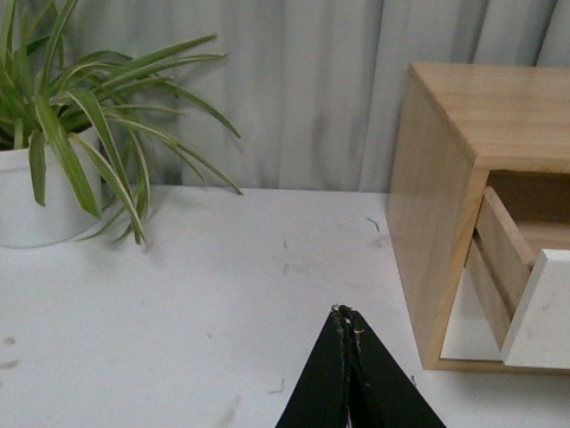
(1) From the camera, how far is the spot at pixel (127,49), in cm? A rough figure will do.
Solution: Around 60 cm.
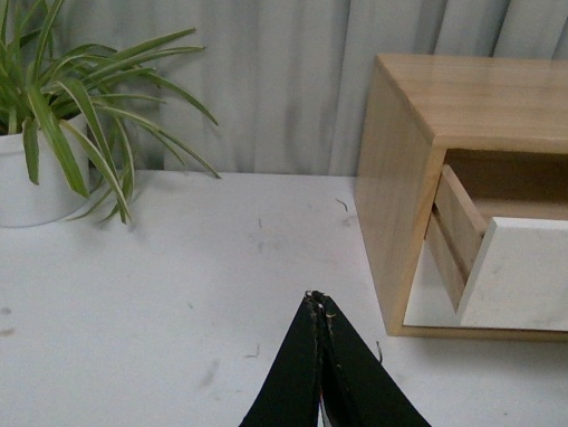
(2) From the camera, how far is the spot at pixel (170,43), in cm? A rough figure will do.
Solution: Around 59 cm.
